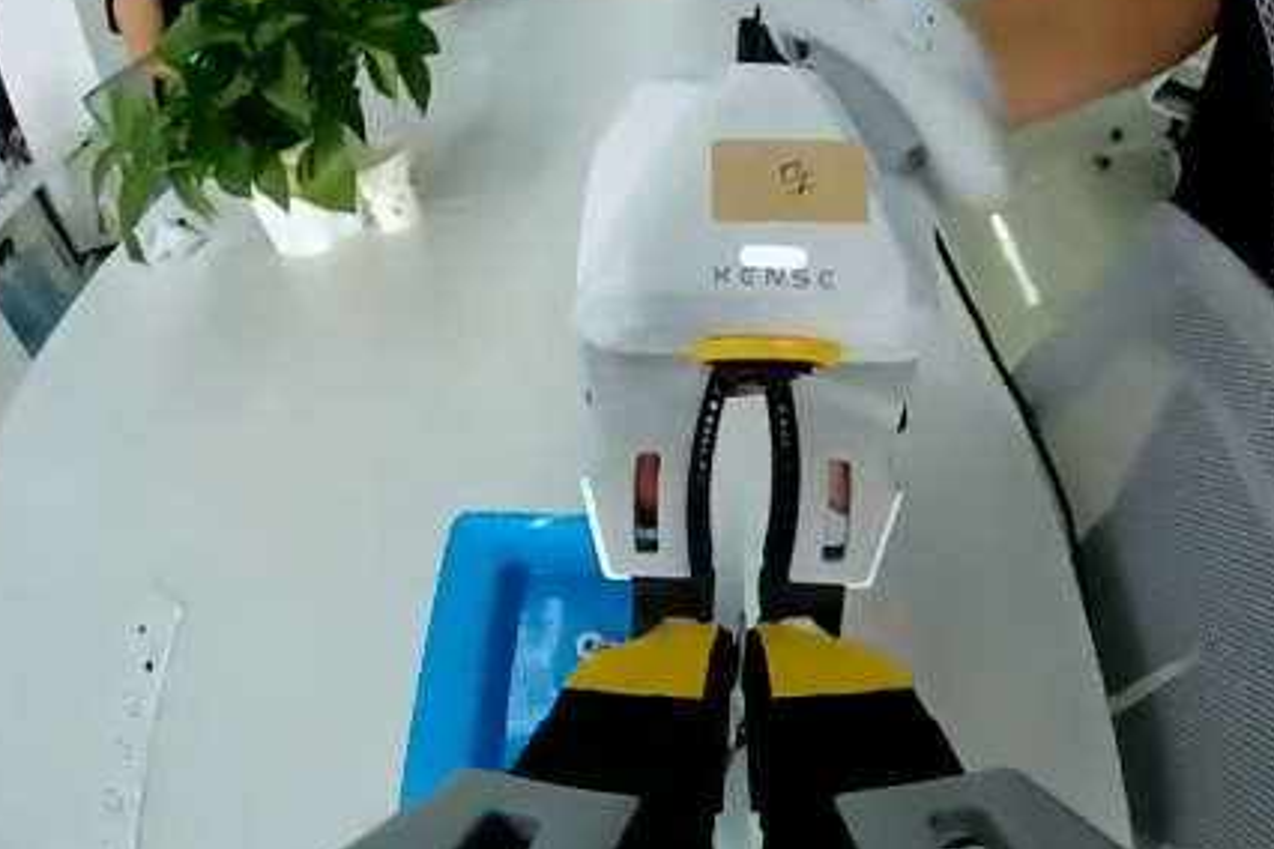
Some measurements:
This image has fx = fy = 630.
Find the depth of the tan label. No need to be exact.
101 millimetres.
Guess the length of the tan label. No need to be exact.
26 millimetres.
